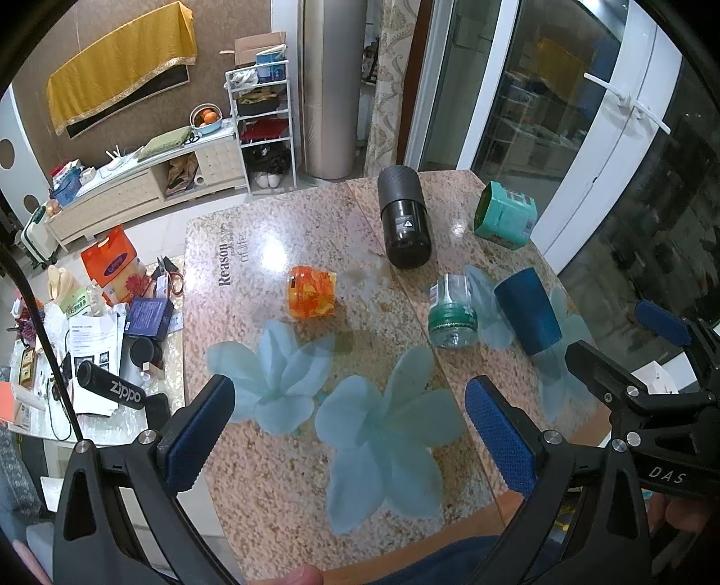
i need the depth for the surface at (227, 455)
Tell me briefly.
Maybe 26.3 centimeters.
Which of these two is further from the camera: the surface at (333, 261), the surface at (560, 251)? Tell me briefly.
the surface at (560, 251)
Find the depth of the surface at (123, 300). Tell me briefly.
Approximately 61.0 centimeters.
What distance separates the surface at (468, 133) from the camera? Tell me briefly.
The depth is 94.7 centimeters.
